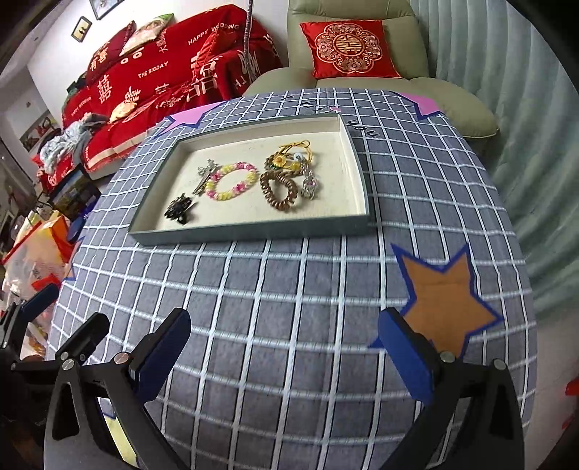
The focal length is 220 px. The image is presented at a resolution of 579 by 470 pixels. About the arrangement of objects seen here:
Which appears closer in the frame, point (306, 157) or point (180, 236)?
point (180, 236)

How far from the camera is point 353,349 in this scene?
0.168 m

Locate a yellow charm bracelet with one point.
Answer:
[288,159]

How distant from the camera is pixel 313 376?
16.2 cm

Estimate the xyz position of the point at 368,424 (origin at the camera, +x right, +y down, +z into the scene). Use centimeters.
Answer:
(7.0, 14.7, 13.0)

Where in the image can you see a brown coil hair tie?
[279, 192]

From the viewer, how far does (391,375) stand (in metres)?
0.149

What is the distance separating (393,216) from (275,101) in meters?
0.386

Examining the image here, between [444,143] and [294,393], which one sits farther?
[444,143]

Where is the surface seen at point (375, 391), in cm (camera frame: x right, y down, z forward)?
(7.6, 11.9, 14.5)

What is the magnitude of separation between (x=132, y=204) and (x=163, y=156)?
137 mm

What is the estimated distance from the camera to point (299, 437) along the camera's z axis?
13.5cm

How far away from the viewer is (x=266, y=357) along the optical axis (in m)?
0.177

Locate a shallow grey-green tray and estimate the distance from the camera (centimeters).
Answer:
(253, 230), 22.0 centimeters

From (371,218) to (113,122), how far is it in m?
1.903

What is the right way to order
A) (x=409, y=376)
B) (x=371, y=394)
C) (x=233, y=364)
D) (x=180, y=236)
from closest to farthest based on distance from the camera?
(x=409, y=376) → (x=371, y=394) → (x=233, y=364) → (x=180, y=236)

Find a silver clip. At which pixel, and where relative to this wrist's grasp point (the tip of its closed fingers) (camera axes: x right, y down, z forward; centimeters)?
(205, 175), offset (-11.7, -14.2, 17.4)

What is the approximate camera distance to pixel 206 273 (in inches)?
8.99

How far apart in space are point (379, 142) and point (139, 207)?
0.371 meters

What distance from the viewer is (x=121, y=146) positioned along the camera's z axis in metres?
1.037

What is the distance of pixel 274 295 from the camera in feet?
0.672
